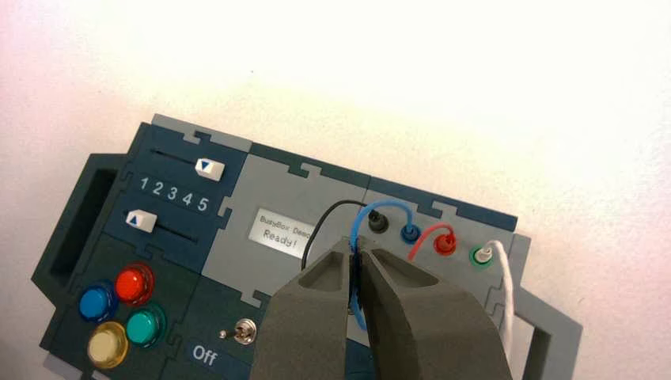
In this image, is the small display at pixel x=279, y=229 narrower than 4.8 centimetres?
yep
